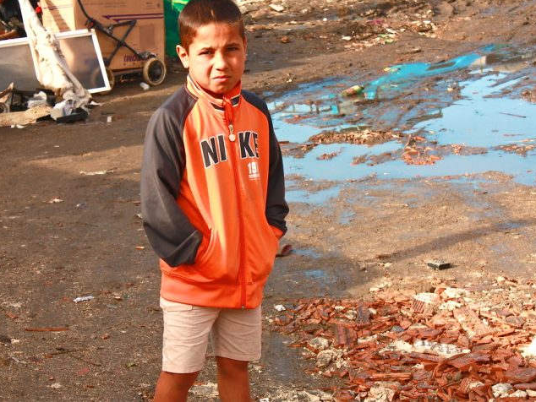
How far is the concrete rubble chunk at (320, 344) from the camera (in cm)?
438.3
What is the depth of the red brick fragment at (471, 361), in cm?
400.4
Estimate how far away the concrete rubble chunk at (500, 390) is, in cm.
377.9
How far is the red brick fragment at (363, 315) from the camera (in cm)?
468.0
